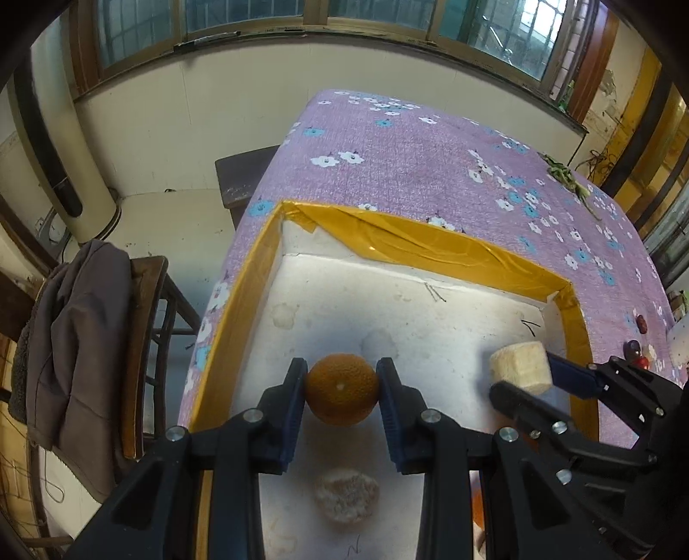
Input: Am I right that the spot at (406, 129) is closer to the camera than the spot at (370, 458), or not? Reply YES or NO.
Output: NO
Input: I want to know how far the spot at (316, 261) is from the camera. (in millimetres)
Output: 169 mm
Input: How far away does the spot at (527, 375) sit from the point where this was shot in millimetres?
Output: 111 mm
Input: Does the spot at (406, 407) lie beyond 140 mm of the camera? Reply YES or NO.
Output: NO
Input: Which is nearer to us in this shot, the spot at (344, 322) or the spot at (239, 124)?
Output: the spot at (344, 322)
